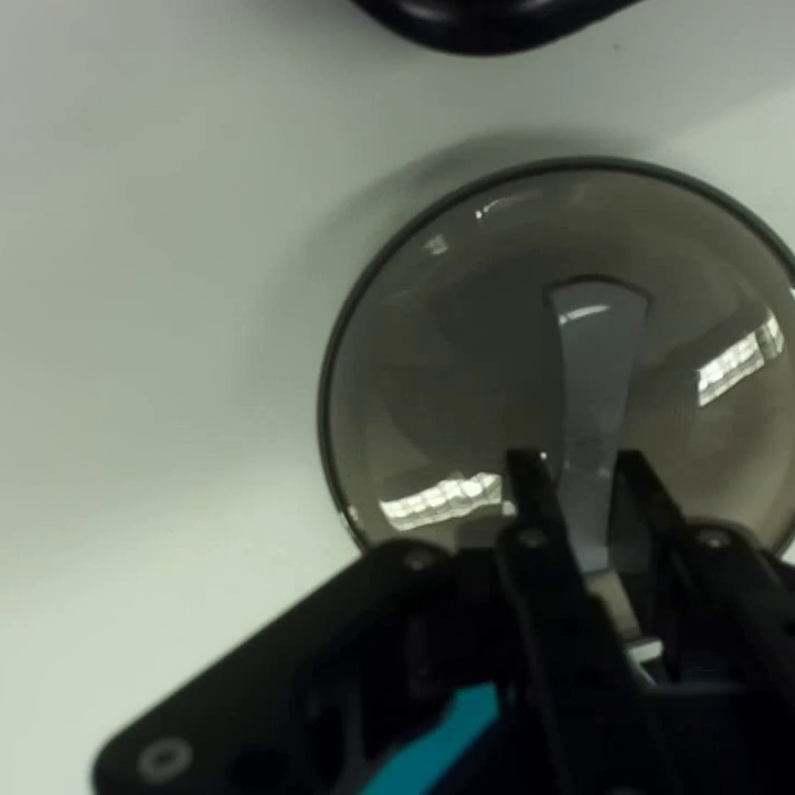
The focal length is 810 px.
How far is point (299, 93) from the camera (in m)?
0.18
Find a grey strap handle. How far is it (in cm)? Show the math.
Pixel: (597, 342)
Opposite edges: (598, 279), (598, 573)
Span in pixels = 573 - 279 = 294 px
Physical span ~ 6.3 cm
Distance from the camera = focal length * physical span / span in pixels = 810 * 6.3 / 294 = 17.4 cm
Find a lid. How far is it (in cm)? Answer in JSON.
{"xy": [462, 364], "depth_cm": 17.9}
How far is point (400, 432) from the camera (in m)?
0.18
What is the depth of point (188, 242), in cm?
18.8
